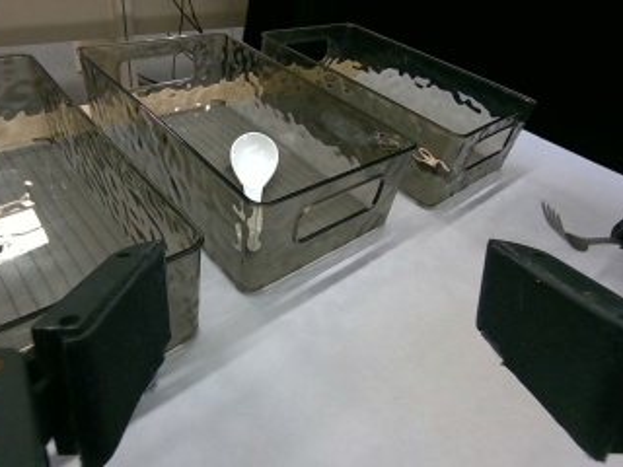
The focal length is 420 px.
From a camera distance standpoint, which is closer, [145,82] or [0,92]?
[0,92]

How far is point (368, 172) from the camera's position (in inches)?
11.18

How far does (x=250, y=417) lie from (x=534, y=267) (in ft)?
0.59

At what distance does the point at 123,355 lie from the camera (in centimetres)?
7.1

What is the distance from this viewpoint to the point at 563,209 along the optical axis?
1.419ft

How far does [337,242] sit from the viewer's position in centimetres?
31.9

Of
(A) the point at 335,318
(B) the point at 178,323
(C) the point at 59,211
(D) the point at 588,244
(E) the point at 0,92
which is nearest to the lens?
(B) the point at 178,323

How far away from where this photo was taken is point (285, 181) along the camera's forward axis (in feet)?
1.25

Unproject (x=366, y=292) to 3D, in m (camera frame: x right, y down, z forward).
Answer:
(0.039, 0.042, 0.300)

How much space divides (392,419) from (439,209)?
0.22 m

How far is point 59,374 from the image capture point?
0.200 ft

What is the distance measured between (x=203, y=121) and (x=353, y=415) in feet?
1.10

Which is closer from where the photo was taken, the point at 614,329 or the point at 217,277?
the point at 614,329

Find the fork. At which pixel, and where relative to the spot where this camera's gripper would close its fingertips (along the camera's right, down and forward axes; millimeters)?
[567,234], offset (231, -7, 283)

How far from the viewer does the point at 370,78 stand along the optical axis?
55.9 cm

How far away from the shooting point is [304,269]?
1.002 feet

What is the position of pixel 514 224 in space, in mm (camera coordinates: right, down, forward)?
(187, -8, 398)

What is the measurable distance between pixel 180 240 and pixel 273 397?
99 millimetres
